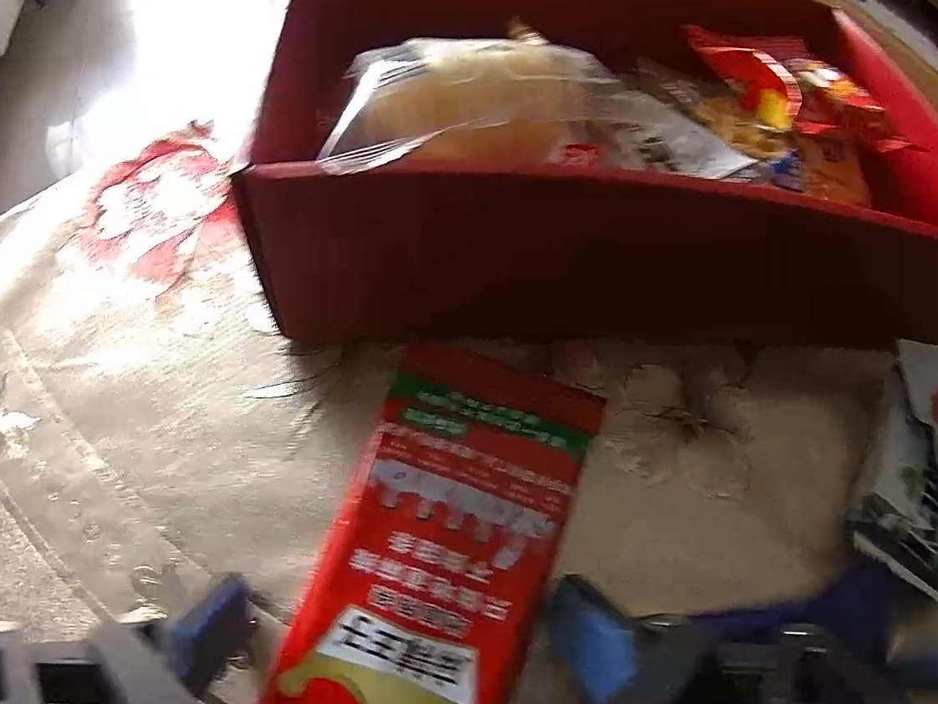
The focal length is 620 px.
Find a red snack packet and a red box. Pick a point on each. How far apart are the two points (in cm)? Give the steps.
Red snack packet: at (405, 643), depth ≈ 14.3 cm
Red box: at (405, 249), depth ≈ 14.9 cm
Gap across the image ≈ 9.6 cm
Depth gap = 14.9 - 14.3 = 0.6 cm
Distance = sqrt(gap across the image^2 + depth gap^2) = sqrt(9.6^2 + 0.6^2) = 9.6 cm
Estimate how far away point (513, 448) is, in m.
0.166
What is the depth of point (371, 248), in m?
0.149
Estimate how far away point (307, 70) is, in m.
0.188
